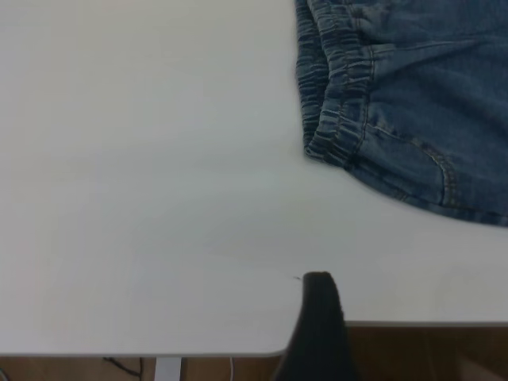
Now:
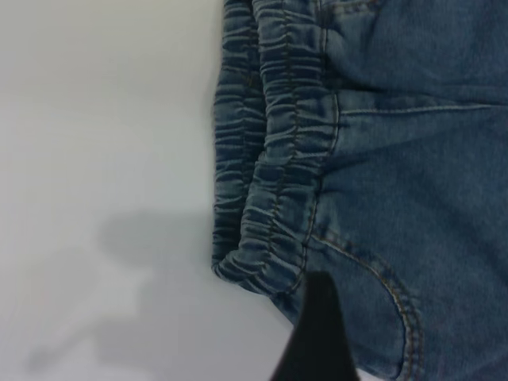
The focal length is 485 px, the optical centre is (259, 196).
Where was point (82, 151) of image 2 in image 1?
[226, 117]
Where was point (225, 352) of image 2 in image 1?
[328, 216]
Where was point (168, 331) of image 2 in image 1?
[289, 208]
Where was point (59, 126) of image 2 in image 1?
[212, 107]
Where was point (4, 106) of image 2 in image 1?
[182, 102]
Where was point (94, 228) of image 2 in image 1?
[237, 156]
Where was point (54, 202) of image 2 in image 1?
[213, 144]
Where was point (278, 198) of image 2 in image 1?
[341, 106]
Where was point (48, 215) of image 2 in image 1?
[211, 151]
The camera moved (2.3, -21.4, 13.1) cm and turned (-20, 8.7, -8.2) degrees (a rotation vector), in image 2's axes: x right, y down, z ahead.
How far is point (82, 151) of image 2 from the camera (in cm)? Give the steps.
In image 1: (226, 117)
Lens distortion: small
Corrected for the turn = (226, 117) rotated by (20, -8.7, 8.2) degrees = (168, -90)
Disparity in y = -90 - 151 = -241 px
Pixels from centre = -90 - 196 = -286 px
Depth = (focal length * move down - pixels from centre * move ahead) / disparity = (485 * (-21.4) - (-286) * 13.1) / (-241) = (-10379 - (-3746.6)) / (-241) = -6632.4 / (-241) = 27.5 cm
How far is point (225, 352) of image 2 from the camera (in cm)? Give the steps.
In image 1: (328, 216)
Lens distortion: small
Corrected for the turn = (328, 216) rotated by (20, -8.7, 8.2) degrees = (264, 48)
Disparity in y = 48 - 352 = -304 px
Pixels from centre = 48 - 196 = -148 px
Depth = (focal length * move down - pixels from centre * move ahead) / disparity = (485 * (-21.4) - (-148) * 13.1) / (-304) = (-10379 - (-1938.8)) / (-304) = -8440.2 / (-304) = 27.8 cm
